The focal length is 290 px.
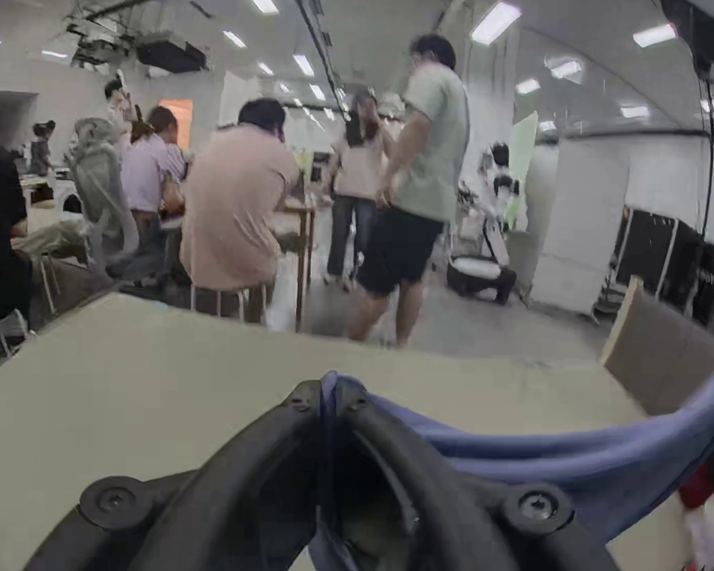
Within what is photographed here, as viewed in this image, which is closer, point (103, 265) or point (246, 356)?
point (246, 356)

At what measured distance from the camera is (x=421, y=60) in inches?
42.96

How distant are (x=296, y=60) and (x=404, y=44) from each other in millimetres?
2625

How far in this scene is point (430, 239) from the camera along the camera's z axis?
129.2 centimetres

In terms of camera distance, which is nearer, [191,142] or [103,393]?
[103,393]

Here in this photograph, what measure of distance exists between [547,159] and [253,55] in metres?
6.710

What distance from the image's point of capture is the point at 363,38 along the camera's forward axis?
17.397 feet

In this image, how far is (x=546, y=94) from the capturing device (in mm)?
4969

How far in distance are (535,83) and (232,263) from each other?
24.097 ft

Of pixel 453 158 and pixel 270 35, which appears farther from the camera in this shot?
pixel 270 35

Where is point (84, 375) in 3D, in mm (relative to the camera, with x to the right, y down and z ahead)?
(-636, 237, 478)

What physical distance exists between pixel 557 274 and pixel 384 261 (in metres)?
2.492

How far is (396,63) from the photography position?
5969mm

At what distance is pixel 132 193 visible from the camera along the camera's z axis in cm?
111.3

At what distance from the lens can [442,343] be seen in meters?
2.068

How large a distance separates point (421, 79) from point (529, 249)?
2628mm

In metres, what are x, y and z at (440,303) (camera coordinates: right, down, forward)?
(0.771, 0.174, 2.673)

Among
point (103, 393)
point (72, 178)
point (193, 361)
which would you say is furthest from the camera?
point (72, 178)

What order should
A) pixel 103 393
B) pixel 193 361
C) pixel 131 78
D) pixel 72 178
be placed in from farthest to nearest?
pixel 131 78, pixel 72 178, pixel 193 361, pixel 103 393

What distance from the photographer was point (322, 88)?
621.4cm

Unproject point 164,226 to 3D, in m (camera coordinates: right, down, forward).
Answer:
(-0.955, -0.282, 1.238)

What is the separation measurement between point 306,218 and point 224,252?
27.13 inches

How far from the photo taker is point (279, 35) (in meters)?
4.886
